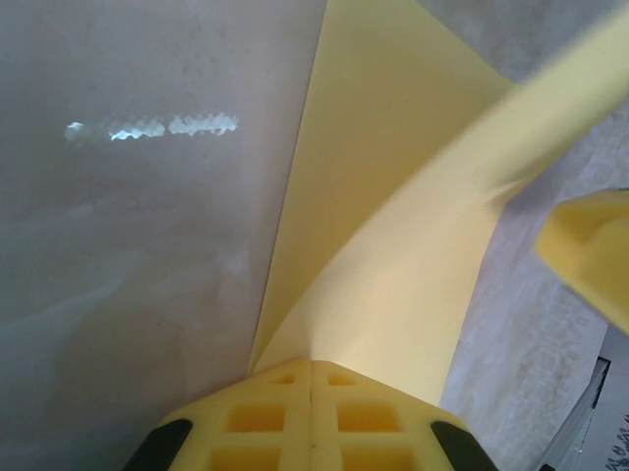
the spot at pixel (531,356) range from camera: 238 mm.
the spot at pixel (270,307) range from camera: 81 mm.
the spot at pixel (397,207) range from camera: 100 mm.
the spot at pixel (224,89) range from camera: 61 mm.
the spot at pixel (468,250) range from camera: 135 mm.
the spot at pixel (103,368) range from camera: 61 mm.
